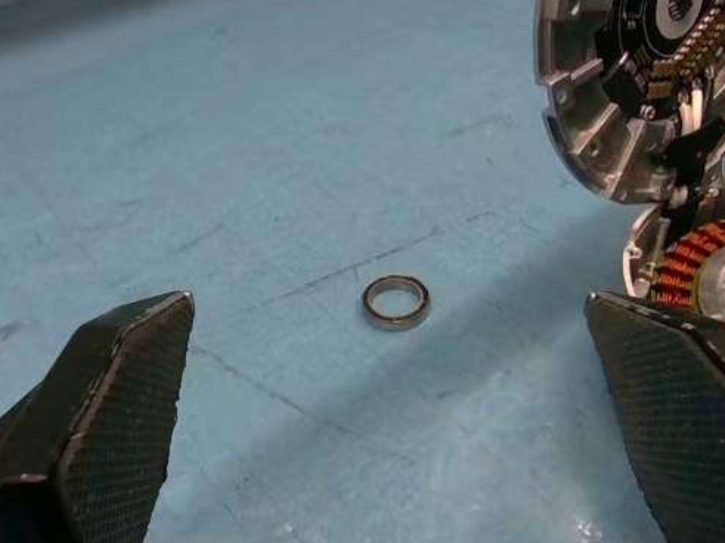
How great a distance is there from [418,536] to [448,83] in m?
0.236

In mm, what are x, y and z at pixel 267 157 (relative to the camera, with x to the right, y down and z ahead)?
(-44, -53, 269)

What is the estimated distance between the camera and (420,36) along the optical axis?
35.8cm

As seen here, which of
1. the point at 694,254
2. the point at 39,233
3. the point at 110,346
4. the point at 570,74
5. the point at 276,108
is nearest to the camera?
the point at 110,346

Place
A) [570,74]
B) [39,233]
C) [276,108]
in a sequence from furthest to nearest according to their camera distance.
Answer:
[276,108]
[39,233]
[570,74]

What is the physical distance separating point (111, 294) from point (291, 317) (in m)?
0.069

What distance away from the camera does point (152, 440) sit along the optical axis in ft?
0.276

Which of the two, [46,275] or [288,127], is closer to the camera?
[46,275]

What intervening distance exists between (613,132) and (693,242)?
4.1 centimetres

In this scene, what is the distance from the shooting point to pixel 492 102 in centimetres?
28.8

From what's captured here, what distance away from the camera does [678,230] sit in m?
0.155

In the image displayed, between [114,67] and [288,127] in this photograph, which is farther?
[114,67]

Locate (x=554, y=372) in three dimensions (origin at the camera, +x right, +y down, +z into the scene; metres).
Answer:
(0.055, 0.029, 0.170)

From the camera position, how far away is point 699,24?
135 millimetres

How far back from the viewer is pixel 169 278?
0.699ft

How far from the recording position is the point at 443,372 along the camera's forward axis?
17.3cm

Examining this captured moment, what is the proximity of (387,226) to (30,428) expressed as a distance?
0.172 meters

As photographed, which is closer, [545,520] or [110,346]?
[110,346]

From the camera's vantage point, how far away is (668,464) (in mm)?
82

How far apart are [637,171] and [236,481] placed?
127mm

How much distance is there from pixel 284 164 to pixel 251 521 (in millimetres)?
163

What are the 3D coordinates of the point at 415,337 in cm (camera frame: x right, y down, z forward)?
(1.6, 2.1, 18.4)

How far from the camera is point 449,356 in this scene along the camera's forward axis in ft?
0.583
